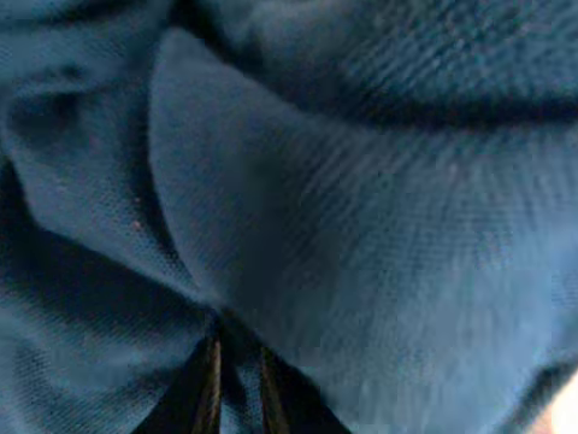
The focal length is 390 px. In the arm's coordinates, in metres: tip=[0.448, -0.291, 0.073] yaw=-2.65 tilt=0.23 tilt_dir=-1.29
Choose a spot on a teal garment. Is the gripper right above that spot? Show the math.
Teal garment: pixel (313, 176)
Where the gripper would land: (240, 356)
Gap right in the image ~ 0.011 m
Gap up in the image ~ 0.046 m
Image right, in the arm's axes = (cos(yaw), sin(yaw)) = (cos(-2.65), sin(-2.65)) = (-0.882, -0.472)
Image up, in the arm's axes = (-sin(yaw), cos(yaw)) = (0.472, -0.882)
Move = gap right * image right + gap up * image up = 0.011 * (-0.882, -0.472) + 0.046 * (0.472, -0.882) = (0.012, -0.046) m
New position = tip + move = (0.448, -0.291) + (0.012, -0.046) = (0.460, -0.337) m
Length of the move = sqrt(0.012**2 + (-0.046)**2) = 0.048 m
Lined up (within 0.02 m)? 0.048 >= 0.02, so no
